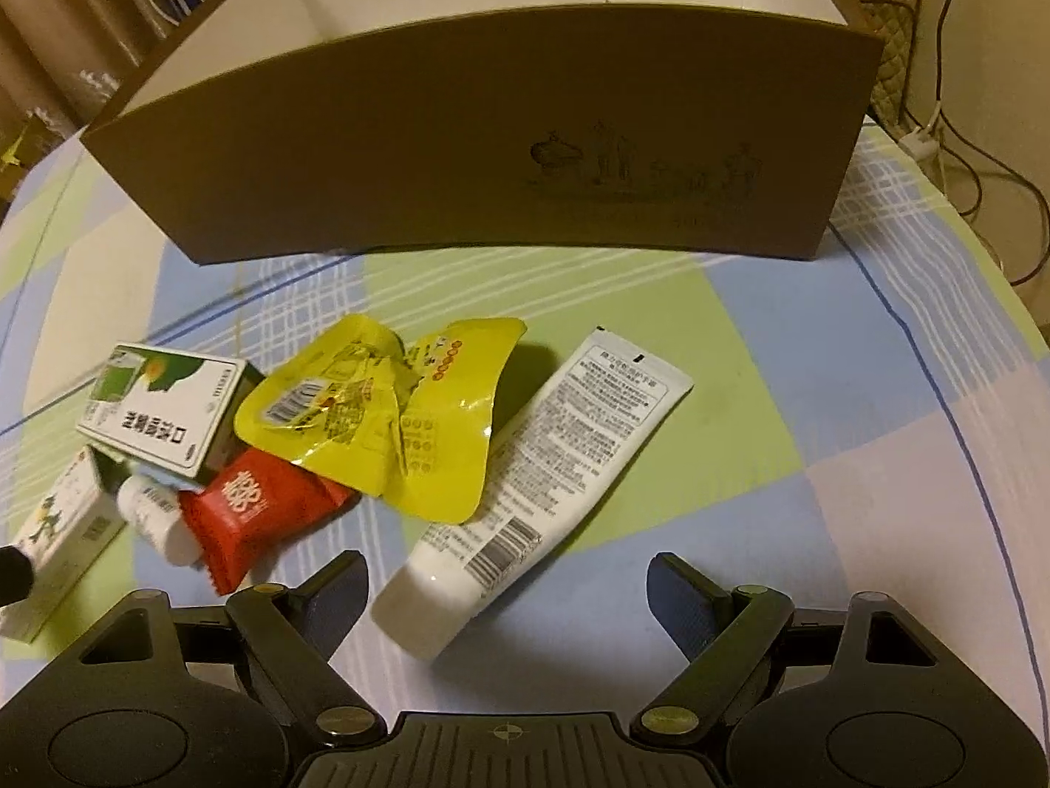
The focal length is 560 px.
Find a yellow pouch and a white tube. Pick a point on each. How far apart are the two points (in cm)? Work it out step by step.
Yellow pouch: at (391, 422), depth ~ 18.5 cm
White tube: at (555, 459), depth ~ 18.9 cm
Difference in the image plane ~ 5.7 cm
Depth difference = 18.9 - 18.5 = 0.4 cm
Distance = sqrt(difference in the image plane**2 + depth difference**2) = sqrt(5.7**2 + 0.4**2) = 5.7 cm
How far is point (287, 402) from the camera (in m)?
0.21
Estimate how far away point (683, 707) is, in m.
0.06
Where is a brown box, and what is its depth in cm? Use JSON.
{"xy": [670, 82], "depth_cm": 14.6}
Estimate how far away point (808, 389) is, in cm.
19.1
